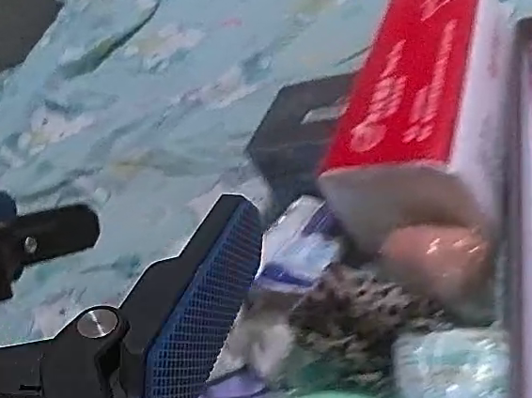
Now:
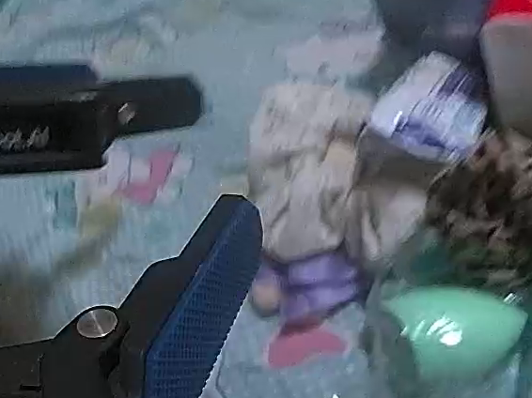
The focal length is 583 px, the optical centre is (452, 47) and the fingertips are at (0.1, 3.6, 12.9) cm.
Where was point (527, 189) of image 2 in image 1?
[362, 310]
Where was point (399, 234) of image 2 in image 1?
[280, 354]
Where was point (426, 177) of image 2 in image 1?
[289, 308]
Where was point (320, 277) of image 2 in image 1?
[235, 393]
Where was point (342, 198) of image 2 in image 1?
[237, 329]
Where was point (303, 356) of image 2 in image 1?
out of view
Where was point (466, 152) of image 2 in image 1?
[313, 285]
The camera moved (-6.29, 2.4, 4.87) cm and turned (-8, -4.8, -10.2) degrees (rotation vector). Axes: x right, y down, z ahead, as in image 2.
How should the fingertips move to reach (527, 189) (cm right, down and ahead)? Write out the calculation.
In image 1: (362, 310)
Lens distortion: too large to triangulate
Depth by eye ≈ 20.4 cm
Right of the camera ≈ 2.7 cm
Down from the camera ≈ 5.1 cm
From the fingertips = (right, down, depth) − fingertips = (2.7, 5.1, 20.4) − (0.1, 3.6, 12.9) = (2.6, 1.5, 7.5) cm
If I closed now, would that point be between the fingertips? no
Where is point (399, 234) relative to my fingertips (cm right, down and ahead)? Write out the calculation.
In image 1: (280, 354)
Lens distortion: too large to triangulate
Depth by eye ≈ 21.9 cm
Right of the camera ≈ -2.1 cm
Down from the camera ≈ 7.3 cm
From the fingertips = (right, down, depth) − fingertips = (-2.1, 7.3, 21.9) − (0.1, 3.6, 12.9) = (-2.2, 3.7, 9.0) cm
If I closed now, would that point be between the fingertips? no
